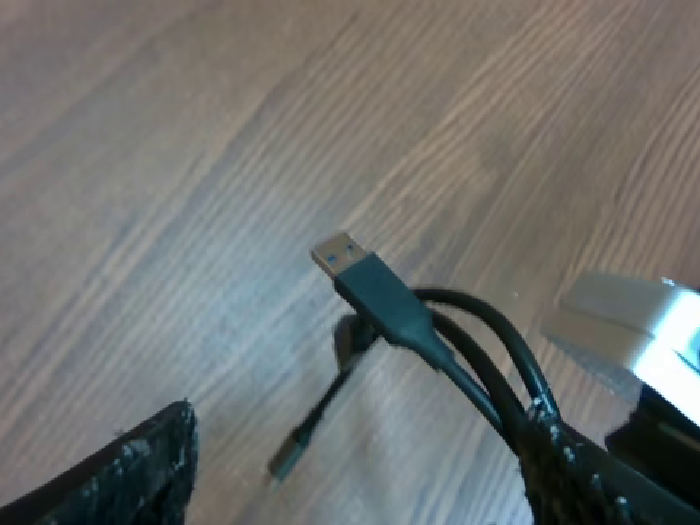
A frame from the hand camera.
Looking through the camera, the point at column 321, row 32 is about 416 millimeters away.
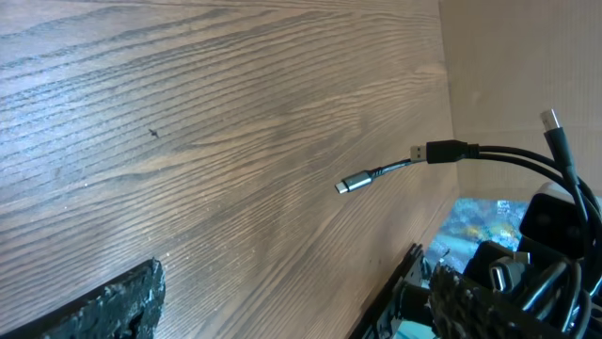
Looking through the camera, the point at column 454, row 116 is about 927 millimeters away.
